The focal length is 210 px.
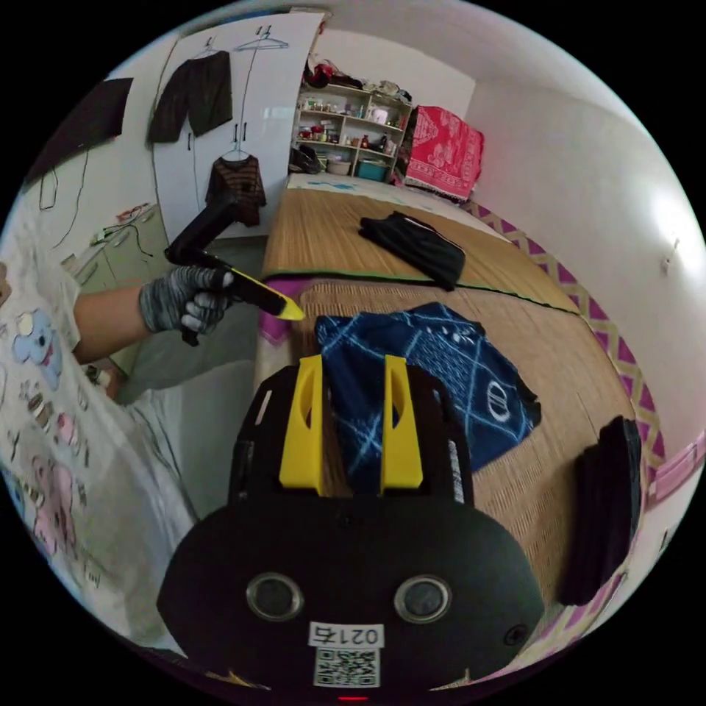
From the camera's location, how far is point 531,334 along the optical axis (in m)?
0.514

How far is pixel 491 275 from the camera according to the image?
2.303ft

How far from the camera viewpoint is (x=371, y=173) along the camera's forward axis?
6.186 ft

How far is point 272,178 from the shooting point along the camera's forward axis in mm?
1392

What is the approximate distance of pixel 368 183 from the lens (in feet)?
5.124

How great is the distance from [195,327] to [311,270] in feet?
0.882

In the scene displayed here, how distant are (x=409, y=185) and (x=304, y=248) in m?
2.248

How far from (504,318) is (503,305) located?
85 millimetres

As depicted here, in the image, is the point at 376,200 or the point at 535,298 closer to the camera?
the point at 535,298

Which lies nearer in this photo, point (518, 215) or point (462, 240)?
point (462, 240)

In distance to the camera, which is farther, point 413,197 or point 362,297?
point 413,197

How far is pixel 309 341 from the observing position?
1.067ft

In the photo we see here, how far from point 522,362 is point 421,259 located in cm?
40.3

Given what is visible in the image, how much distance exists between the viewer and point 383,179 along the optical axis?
6.470 ft

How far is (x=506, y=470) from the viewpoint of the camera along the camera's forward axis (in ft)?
0.836

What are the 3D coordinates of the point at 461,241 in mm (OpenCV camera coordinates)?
(549, -600, 892)

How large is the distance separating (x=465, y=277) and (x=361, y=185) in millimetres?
1440

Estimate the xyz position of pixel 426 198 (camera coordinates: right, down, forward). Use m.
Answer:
(0.758, -1.687, 1.736)

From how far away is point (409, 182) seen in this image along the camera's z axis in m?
1.787

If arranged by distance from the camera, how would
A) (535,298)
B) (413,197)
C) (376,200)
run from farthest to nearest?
(413,197) > (376,200) > (535,298)

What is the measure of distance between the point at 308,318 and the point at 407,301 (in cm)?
22.7

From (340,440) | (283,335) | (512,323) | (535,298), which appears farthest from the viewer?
(535,298)

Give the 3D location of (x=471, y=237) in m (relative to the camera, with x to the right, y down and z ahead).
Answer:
(0.716, -0.736, 1.032)
